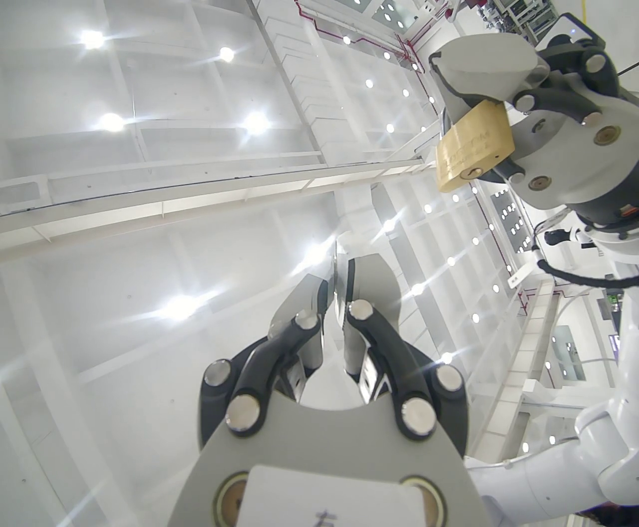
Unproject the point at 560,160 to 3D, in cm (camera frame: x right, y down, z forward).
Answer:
(13.5, -5.0, 12.6)

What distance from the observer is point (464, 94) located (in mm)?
117

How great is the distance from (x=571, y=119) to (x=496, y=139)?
43 mm

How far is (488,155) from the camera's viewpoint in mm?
117

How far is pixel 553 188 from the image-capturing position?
0.138 m

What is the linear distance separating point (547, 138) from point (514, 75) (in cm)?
4.4

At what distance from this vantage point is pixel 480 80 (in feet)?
0.353

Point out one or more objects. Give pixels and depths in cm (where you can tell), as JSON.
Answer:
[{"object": "key", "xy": [341, 283]}, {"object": "padlock", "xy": [473, 144], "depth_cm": 12.4}]

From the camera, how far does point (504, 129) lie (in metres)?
0.112

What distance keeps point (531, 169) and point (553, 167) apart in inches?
0.44

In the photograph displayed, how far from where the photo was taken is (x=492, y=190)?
4232mm

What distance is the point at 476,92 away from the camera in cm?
11.3

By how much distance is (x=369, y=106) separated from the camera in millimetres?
3493

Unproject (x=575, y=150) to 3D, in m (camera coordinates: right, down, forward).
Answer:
(0.138, -0.053, 0.119)
